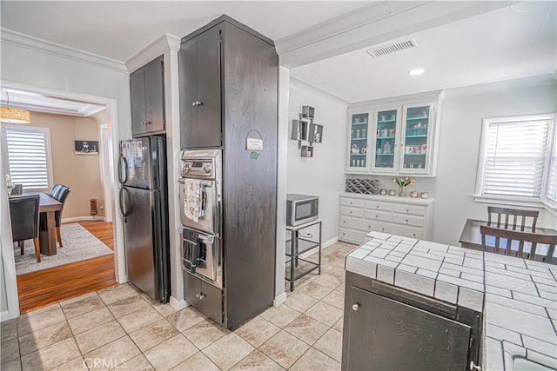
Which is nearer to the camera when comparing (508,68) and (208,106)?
(208,106)

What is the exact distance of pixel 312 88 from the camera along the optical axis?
11.7ft

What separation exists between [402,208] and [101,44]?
4.24 meters

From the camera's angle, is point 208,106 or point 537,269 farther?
point 208,106

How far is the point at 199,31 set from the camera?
203cm

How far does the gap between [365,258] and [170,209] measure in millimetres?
1901

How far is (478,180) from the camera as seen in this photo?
356 cm

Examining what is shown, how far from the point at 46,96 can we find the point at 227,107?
6.42 feet

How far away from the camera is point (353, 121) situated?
446 centimetres

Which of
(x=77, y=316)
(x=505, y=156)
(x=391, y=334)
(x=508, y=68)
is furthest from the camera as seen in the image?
(x=505, y=156)

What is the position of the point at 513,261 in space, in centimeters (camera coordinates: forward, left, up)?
(126, -120, -39)

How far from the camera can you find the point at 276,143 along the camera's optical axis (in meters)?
2.37

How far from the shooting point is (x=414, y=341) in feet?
3.53

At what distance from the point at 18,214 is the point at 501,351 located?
4588 mm

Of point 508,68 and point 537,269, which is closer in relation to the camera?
point 537,269

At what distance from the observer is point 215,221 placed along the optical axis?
6.59 ft

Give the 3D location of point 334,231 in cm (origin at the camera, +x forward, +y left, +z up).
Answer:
(441, -100, -82)

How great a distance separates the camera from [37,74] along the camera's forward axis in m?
2.31

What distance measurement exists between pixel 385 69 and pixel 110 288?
157 inches

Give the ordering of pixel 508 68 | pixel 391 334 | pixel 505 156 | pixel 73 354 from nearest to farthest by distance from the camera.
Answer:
pixel 391 334 < pixel 73 354 < pixel 508 68 < pixel 505 156

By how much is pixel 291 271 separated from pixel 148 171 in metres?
1.84

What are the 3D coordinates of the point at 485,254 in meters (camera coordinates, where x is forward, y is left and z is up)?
(1.34, -1.12, -0.37)

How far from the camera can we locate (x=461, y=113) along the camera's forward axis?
3641 millimetres
